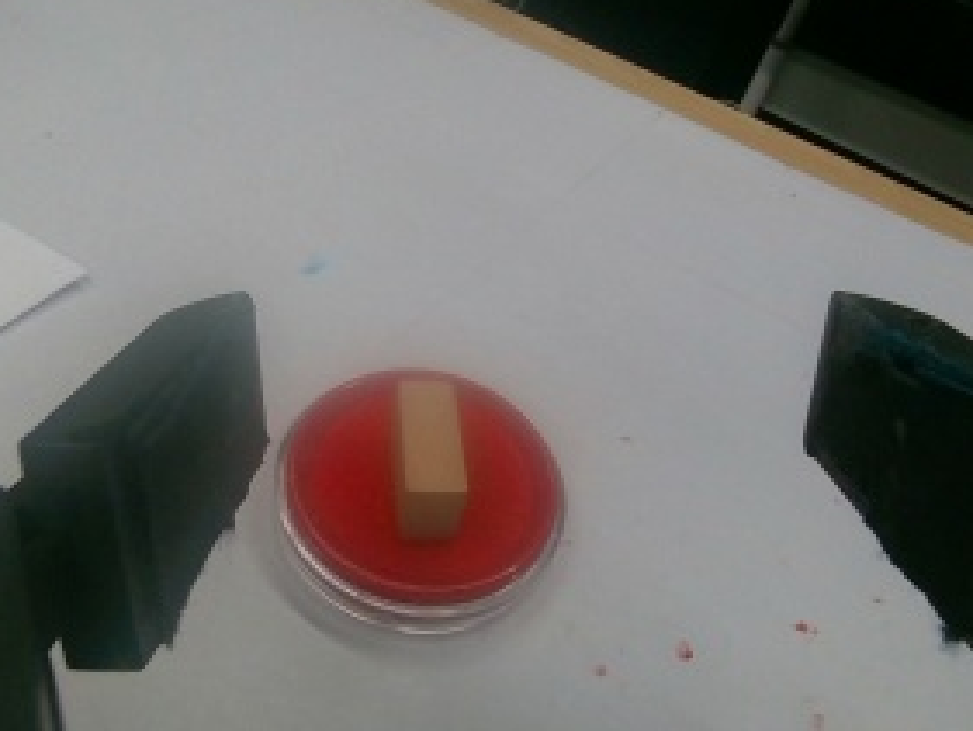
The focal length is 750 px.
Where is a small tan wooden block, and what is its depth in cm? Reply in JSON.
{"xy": [431, 459], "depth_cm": 18.0}
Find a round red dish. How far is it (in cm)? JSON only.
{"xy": [341, 528], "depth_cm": 18.7}
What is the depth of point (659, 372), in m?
0.28
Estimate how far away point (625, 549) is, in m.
0.22
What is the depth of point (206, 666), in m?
0.17
